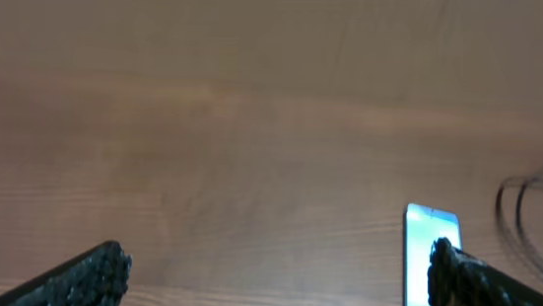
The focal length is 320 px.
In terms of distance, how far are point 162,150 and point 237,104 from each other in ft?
0.545

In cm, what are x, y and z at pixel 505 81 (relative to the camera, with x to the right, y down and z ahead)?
(43.8, -13.4, 57.6)

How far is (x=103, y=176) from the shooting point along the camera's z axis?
47.3cm

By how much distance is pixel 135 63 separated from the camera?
594 millimetres

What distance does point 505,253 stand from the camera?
1.415ft

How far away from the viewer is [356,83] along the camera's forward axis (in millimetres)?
598

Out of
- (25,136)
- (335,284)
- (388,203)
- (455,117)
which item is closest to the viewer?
(335,284)

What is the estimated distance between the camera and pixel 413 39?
1.735ft

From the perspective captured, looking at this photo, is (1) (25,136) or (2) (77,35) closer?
(1) (25,136)

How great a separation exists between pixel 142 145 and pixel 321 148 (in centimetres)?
29.1

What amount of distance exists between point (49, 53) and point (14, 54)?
0.219ft

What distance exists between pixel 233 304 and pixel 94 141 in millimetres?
337

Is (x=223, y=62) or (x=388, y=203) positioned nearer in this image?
(x=388, y=203)

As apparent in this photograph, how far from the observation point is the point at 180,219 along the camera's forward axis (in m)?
0.435

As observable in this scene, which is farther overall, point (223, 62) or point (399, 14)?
point (223, 62)

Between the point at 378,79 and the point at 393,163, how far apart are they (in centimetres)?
16.7

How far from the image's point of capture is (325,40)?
1.770 ft

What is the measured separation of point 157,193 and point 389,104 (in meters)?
0.460

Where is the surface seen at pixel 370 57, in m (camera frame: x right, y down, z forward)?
(0.175, -0.169, 0.559)

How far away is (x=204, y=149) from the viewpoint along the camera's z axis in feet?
1.705

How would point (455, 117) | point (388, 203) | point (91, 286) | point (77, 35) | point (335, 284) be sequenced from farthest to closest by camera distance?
point (455, 117) > point (77, 35) > point (388, 203) > point (335, 284) > point (91, 286)

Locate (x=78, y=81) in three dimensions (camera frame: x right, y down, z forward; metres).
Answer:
(-0.363, -0.135, 0.610)

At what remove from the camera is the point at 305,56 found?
0.564m
